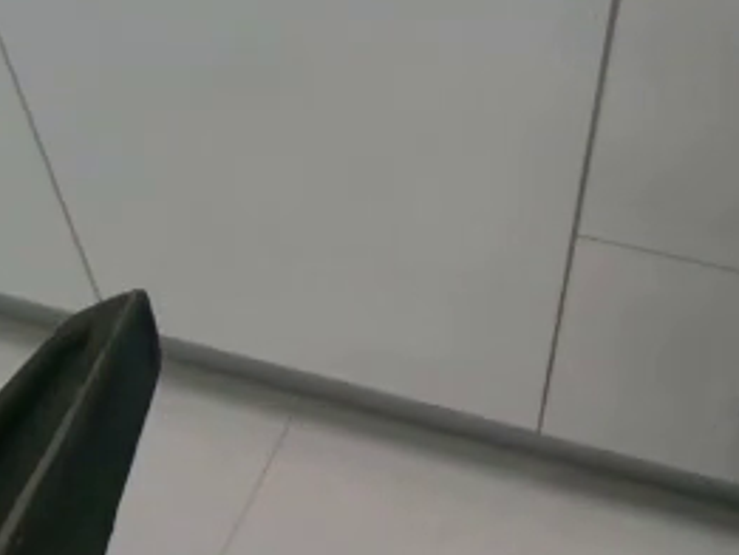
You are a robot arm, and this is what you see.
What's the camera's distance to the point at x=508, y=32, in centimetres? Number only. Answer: 47.5
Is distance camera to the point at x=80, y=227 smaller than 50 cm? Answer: no
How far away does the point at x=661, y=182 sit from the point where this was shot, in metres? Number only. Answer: 0.504
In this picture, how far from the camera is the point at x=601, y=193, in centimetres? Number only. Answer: 52.2
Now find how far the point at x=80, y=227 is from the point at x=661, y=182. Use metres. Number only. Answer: 0.422
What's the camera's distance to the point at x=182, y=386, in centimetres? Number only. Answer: 85.3
